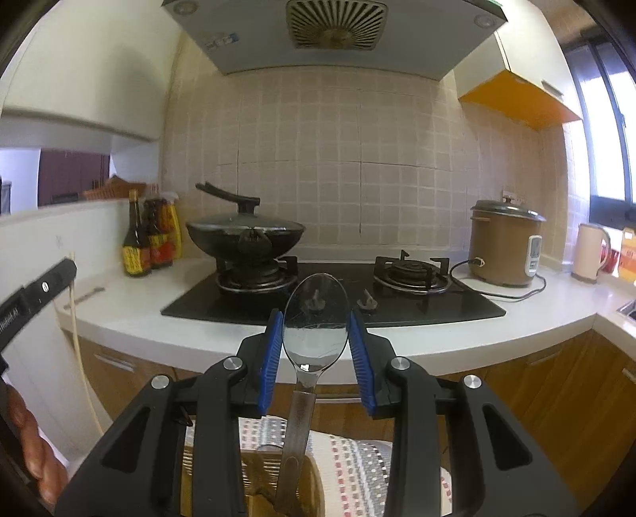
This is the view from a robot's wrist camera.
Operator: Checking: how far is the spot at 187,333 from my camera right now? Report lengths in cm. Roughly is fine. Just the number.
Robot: 36
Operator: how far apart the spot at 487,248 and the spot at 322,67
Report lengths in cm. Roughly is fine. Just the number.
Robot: 87
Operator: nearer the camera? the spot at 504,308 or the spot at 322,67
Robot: spot at 504,308
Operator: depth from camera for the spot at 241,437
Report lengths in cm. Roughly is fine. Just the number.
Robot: 27
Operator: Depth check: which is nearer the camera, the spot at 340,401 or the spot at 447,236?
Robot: spot at 340,401
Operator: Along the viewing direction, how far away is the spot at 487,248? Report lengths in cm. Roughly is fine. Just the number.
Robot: 61
